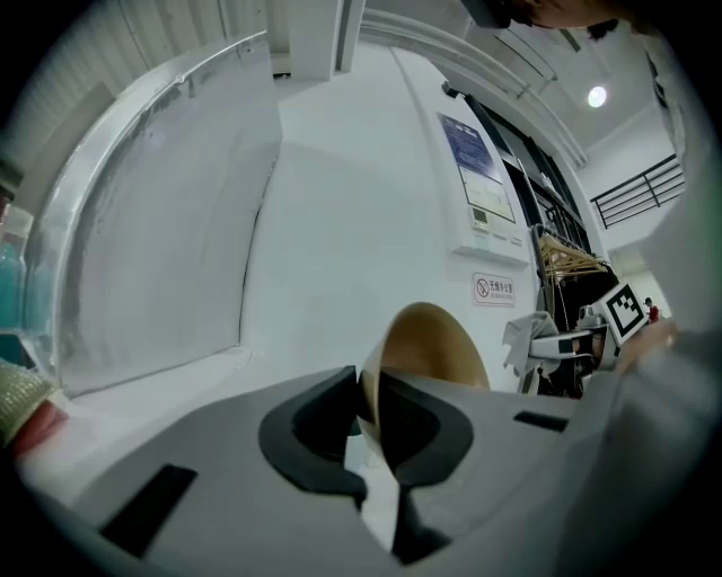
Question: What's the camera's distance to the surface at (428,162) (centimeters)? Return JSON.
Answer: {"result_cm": 59.0}

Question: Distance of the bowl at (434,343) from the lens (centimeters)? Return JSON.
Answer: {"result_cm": 13.7}

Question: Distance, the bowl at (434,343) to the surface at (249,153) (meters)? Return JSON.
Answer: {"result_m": 0.500}

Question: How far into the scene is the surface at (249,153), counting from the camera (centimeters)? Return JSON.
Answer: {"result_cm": 29.1}

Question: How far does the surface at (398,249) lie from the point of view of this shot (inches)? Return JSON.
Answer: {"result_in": 18.8}

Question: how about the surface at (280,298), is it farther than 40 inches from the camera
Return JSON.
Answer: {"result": false}

